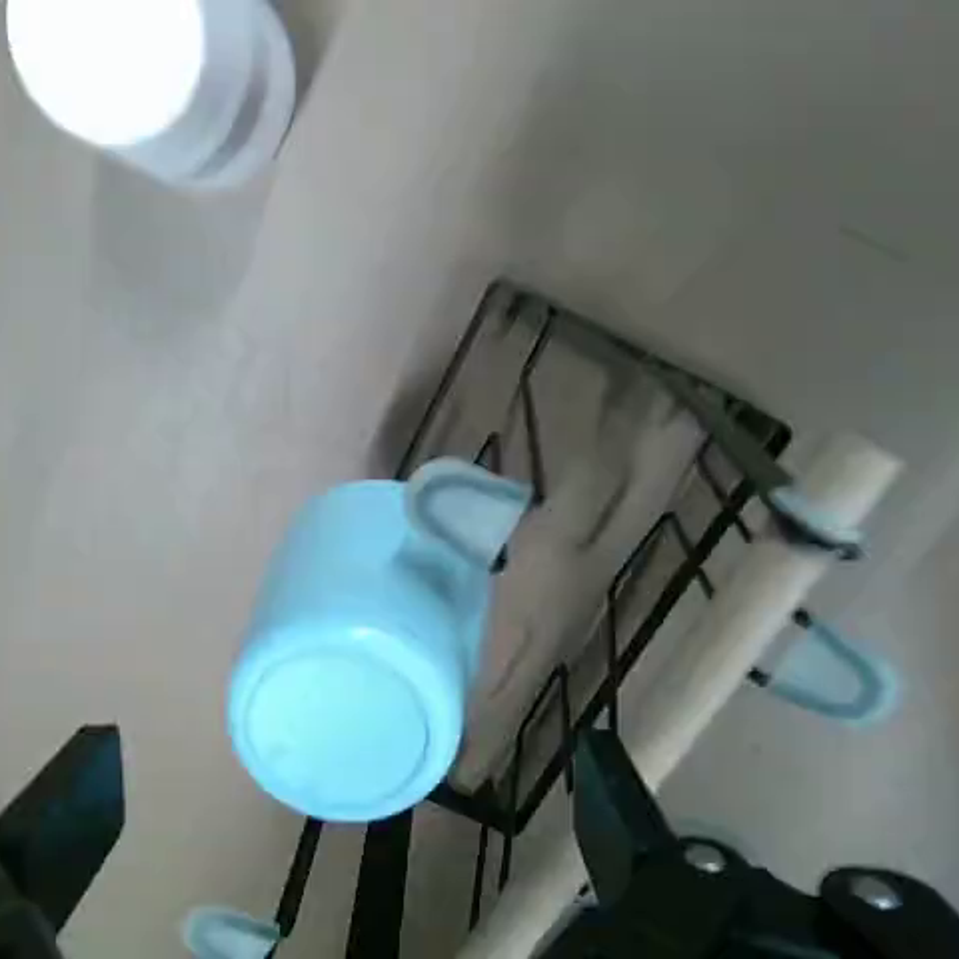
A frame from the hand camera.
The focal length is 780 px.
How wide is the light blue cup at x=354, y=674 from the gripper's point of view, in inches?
about 2.2 in

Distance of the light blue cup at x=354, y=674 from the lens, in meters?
about 0.176 m

